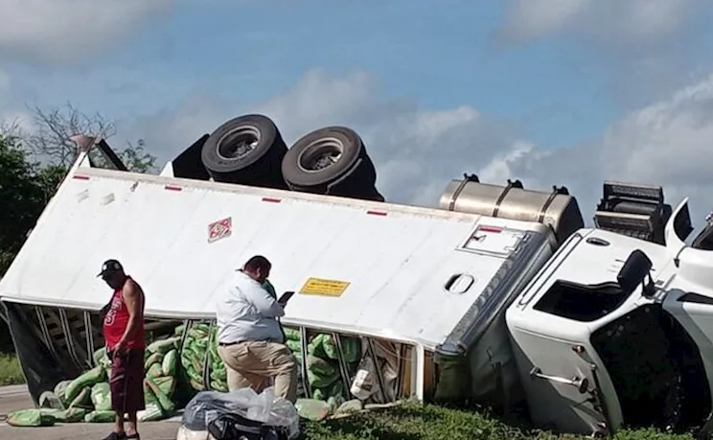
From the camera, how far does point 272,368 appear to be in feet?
30.1

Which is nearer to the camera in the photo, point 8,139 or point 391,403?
point 391,403

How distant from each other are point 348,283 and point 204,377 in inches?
64.0

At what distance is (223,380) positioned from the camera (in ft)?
37.9

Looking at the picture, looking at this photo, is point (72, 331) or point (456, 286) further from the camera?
point (72, 331)

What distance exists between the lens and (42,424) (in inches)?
444

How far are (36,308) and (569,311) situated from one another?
5762 mm

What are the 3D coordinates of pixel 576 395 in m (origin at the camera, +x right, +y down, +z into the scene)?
(1.86, 1.48, 10.49)

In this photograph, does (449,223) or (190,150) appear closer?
(449,223)

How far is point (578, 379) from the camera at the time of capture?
10397mm

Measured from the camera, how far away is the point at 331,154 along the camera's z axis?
45.1 ft

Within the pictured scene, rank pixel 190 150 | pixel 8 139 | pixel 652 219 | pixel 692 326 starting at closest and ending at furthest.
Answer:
1. pixel 692 326
2. pixel 652 219
3. pixel 190 150
4. pixel 8 139

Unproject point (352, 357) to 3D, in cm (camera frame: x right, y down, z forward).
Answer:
(-4, 125, 1136)

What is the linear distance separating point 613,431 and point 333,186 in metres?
4.25

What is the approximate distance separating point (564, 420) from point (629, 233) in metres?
2.22

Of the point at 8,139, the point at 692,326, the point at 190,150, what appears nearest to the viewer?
the point at 692,326

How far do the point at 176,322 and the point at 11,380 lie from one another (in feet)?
28.8

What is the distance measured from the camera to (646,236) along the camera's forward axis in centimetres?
1199

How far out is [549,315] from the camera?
1053 cm

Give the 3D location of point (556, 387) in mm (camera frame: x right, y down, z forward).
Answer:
(1709, 1434, 10629)

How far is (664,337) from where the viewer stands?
35.1 ft

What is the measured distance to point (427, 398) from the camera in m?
10.7

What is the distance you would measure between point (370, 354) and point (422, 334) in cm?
70
